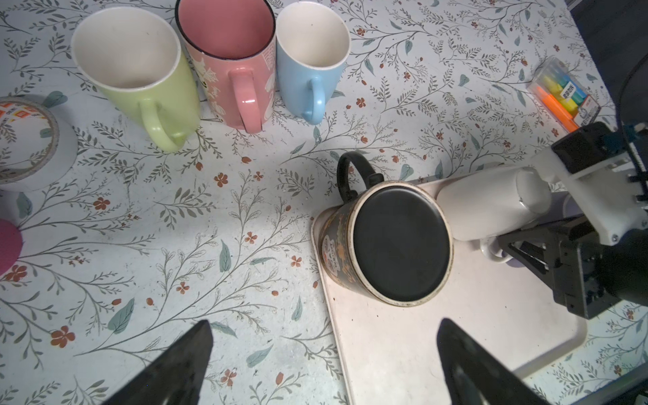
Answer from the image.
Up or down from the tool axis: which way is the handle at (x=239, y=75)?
Shift up.
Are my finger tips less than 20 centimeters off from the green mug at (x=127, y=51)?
no
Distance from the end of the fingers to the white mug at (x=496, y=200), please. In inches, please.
About 10.8 inches straight-line.
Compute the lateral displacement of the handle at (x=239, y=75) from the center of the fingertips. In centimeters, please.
My estimate is 7.4 centimeters left.
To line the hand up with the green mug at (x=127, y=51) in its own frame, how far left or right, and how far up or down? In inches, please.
Shift 7.7 inches left and 4.4 inches up.
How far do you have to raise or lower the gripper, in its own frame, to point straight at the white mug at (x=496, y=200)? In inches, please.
Go 1.2 inches down.
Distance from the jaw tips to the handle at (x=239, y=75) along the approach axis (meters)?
Looks like 0.172 meters.
